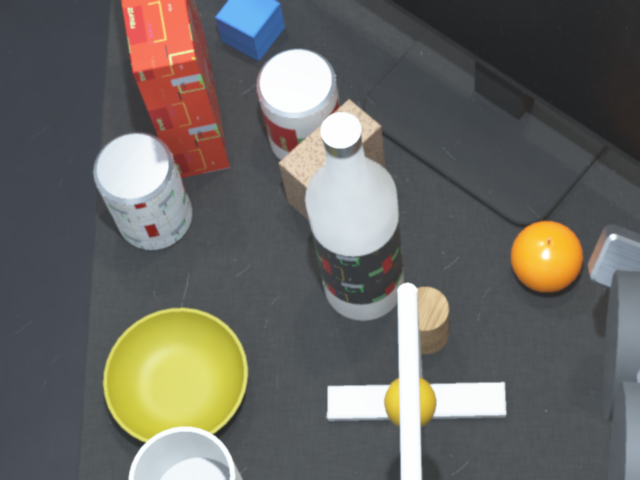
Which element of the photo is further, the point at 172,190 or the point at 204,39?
the point at 204,39

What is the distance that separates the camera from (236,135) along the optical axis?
142.5 cm

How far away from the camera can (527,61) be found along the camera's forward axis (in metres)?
1.27

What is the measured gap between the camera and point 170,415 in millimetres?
1305

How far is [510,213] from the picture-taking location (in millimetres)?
1353

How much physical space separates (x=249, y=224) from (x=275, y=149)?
7.8cm

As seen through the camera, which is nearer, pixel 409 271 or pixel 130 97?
pixel 409 271

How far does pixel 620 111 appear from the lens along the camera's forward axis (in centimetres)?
122.1

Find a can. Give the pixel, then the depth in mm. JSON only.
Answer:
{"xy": [143, 190], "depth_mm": 1284}

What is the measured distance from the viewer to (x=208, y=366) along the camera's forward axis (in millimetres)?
1322

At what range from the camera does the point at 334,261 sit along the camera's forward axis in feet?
3.99

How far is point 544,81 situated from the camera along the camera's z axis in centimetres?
127.3

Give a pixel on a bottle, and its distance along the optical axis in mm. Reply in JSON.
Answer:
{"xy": [355, 225], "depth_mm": 1153}

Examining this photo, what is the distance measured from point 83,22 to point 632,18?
1544 millimetres

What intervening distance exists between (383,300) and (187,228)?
0.701ft

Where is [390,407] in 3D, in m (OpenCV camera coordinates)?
(0.052, 0.123, 1.048)

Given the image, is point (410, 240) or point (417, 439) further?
point (410, 240)

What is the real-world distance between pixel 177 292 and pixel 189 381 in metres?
0.09

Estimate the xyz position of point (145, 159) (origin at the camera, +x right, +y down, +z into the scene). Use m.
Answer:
(-0.159, -0.073, 1.297)
